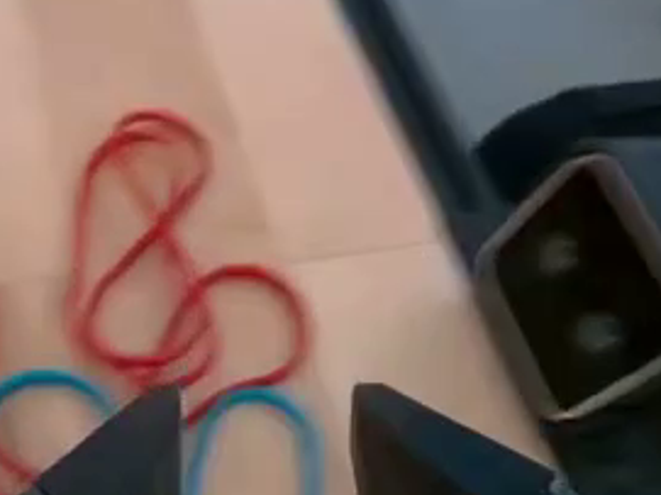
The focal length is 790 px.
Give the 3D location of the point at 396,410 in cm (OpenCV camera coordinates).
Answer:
(0.8, 2.0, 9.7)

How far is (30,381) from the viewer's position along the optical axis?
152 millimetres

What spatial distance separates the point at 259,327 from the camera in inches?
6.88

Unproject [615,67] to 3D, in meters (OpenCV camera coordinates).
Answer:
(0.526, -0.337, 1.623)

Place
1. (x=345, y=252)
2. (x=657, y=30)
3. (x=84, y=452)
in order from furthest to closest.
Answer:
(x=657, y=30) > (x=345, y=252) > (x=84, y=452)

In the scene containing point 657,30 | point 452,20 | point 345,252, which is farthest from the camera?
point 657,30

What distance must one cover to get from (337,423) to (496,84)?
139.4 cm

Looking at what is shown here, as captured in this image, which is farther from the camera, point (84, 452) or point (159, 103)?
point (159, 103)

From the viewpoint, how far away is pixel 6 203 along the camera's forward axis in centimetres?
17.4

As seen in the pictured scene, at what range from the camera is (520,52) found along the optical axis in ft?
5.15

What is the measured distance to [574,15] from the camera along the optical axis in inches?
66.30

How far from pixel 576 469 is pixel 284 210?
0.09 meters

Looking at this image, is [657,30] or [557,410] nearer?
[557,410]

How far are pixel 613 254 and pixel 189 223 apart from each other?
90 mm

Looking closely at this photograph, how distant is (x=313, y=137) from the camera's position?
212 millimetres

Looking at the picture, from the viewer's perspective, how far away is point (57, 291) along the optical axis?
165 mm

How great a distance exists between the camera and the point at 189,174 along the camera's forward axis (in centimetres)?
19.3

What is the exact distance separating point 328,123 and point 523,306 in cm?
7.3

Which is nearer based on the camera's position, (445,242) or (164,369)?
(164,369)

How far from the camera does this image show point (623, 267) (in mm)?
156

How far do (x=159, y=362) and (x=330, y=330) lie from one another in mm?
40

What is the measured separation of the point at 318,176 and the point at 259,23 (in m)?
0.06

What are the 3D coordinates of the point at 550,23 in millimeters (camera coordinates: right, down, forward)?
(413, -431, 1648)
